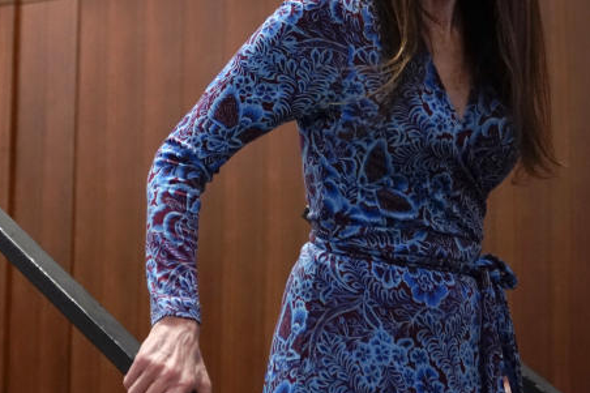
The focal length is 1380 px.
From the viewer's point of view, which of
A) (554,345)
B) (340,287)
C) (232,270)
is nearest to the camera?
(340,287)

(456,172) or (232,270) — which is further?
(232,270)

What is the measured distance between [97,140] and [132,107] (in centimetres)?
18

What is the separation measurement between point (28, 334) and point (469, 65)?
3.08 m

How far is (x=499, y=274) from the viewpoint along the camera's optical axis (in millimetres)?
1664

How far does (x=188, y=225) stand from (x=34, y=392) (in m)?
3.12

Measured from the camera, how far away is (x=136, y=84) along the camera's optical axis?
4.30 metres

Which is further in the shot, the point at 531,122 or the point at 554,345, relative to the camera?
the point at 554,345

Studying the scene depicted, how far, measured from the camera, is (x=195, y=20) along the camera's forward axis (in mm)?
4163

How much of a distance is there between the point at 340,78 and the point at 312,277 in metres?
0.23

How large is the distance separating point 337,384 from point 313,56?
0.37m

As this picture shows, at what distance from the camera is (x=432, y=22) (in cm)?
170

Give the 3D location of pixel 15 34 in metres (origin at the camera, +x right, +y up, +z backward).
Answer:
(-0.95, 0.55, -4.61)

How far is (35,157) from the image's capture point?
14.8 ft

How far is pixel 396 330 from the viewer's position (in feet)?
5.04

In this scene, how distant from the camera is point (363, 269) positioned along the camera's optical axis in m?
1.55

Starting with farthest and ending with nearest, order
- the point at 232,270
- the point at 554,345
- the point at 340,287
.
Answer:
the point at 232,270 → the point at 554,345 → the point at 340,287

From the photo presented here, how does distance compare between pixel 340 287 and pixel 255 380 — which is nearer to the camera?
pixel 340 287

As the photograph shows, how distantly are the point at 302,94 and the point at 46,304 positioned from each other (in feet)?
10.0

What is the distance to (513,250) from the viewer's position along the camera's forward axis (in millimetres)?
3497

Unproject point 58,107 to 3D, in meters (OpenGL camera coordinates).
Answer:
(-0.77, 0.29, -4.47)

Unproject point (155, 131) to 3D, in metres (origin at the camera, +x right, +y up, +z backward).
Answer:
(-0.43, 0.20, -4.24)

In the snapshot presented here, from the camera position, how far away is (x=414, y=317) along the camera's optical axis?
154 centimetres
